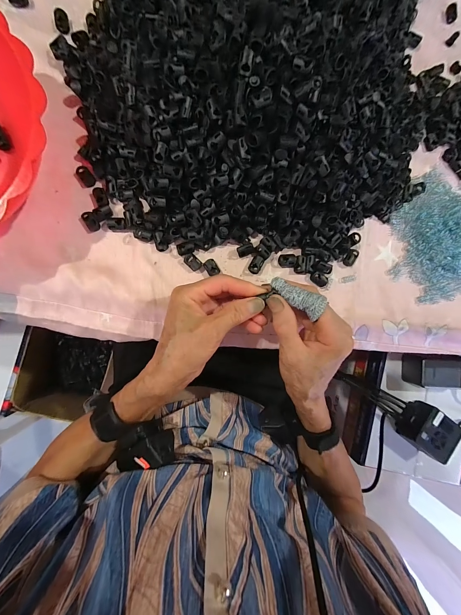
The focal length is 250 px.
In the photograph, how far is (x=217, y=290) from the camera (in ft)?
0.768

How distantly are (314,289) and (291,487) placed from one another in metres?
0.224

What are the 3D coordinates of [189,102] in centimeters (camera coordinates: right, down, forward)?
(-3.9, -19.4, 23.2)

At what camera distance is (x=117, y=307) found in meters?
0.277

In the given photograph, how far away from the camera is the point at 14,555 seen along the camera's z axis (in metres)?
0.183

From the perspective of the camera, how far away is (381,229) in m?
0.316

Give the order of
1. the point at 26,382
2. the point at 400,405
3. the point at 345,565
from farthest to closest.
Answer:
1. the point at 26,382
2. the point at 400,405
3. the point at 345,565

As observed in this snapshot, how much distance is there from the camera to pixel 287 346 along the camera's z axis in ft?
0.743

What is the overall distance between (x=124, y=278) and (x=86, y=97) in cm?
20.8

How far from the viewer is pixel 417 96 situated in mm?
323

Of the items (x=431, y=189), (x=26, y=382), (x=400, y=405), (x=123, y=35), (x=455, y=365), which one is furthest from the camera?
(x=26, y=382)

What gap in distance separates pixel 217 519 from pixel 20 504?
0.601 ft

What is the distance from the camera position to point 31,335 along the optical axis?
0.557 m

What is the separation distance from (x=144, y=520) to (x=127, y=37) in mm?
458

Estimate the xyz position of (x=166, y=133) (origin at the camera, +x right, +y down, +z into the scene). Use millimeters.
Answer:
(-64, -173, 245)

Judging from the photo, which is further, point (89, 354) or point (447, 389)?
point (89, 354)

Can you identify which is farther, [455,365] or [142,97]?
[455,365]

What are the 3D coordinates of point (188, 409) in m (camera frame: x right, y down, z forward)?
(-0.054, 0.130, 0.314)

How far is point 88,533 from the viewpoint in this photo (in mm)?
199

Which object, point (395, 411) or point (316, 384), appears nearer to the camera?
point (316, 384)

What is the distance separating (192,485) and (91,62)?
1.465ft

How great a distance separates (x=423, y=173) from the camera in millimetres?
325

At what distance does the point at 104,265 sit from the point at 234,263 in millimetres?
147
